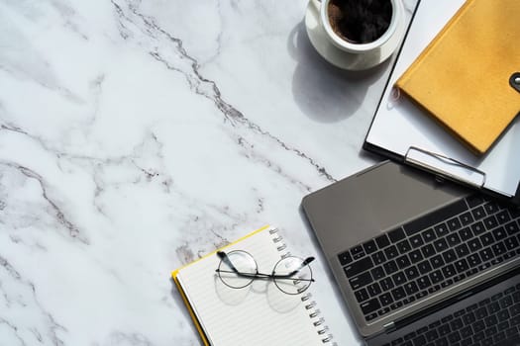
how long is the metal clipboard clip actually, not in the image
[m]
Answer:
Approximately 0.1 meters.
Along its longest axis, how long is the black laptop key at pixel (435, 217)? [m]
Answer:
It's 0.1 meters long.
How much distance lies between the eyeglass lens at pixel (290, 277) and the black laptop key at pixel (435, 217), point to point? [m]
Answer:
Roughly 0.2 meters.
